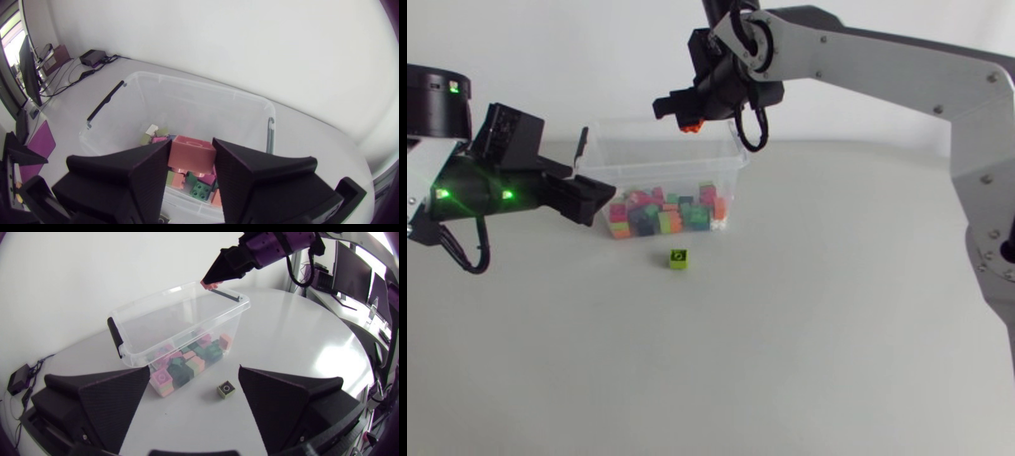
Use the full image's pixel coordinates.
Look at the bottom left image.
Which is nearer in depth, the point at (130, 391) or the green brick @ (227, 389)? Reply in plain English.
Of the point at (130, 391) and the green brick @ (227, 389), the one in front from the camera's view is the point at (130, 391).
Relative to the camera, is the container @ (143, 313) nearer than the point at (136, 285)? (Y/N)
Y
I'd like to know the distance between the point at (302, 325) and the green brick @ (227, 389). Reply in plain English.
In the real scene, the point at (302, 325) and the green brick @ (227, 389) are separated by 48.3 cm, point to point.
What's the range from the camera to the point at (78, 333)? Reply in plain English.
Along the camera's viewing axis, the point at (78, 333) is 47.3 cm out.
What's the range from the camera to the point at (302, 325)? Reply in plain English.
In this image, the depth of the point at (302, 325) is roughly 49.4 cm.
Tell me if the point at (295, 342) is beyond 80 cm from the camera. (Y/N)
N
